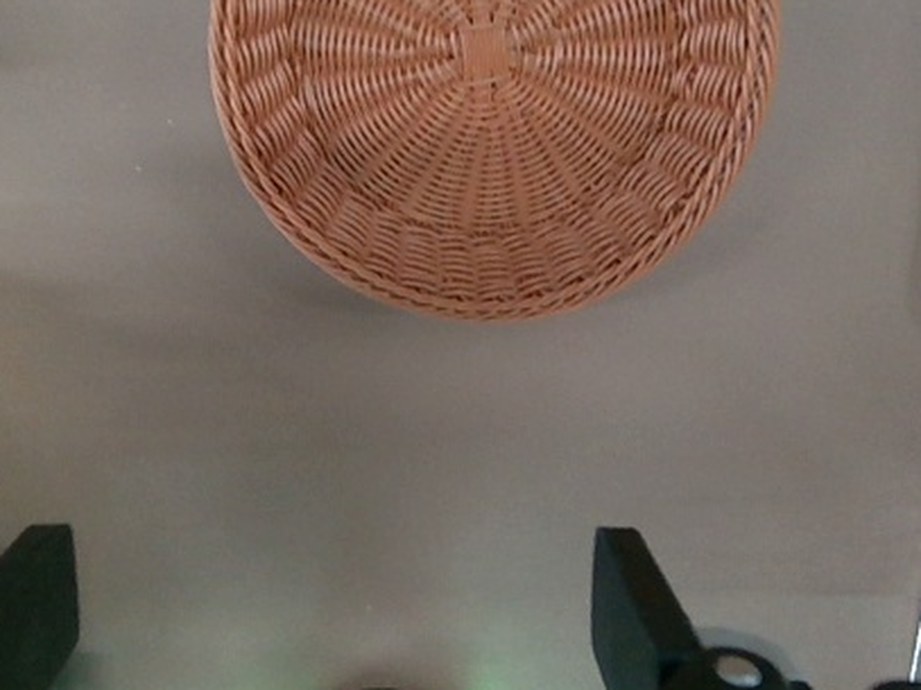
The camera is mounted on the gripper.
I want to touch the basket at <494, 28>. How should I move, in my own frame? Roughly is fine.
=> Right 2 inches; up 5 inches; forward 14 inches
